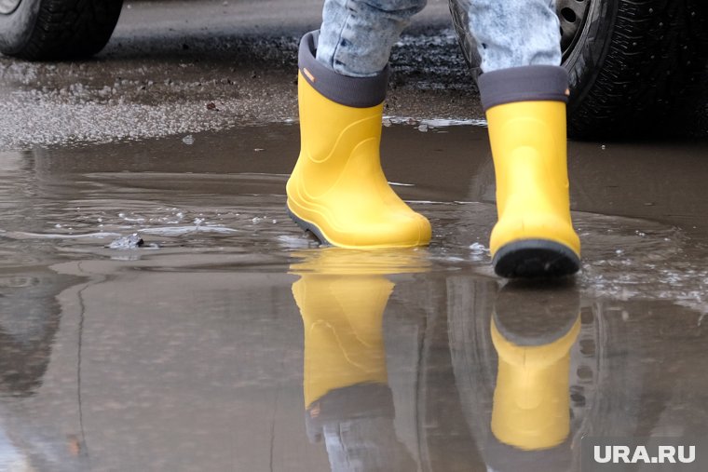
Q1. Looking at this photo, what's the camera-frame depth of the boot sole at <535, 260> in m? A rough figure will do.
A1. Roughly 1.7 m.

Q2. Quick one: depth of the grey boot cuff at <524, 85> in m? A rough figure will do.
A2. Roughly 1.7 m.

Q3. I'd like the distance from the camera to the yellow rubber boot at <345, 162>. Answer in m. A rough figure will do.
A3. Roughly 2.0 m.

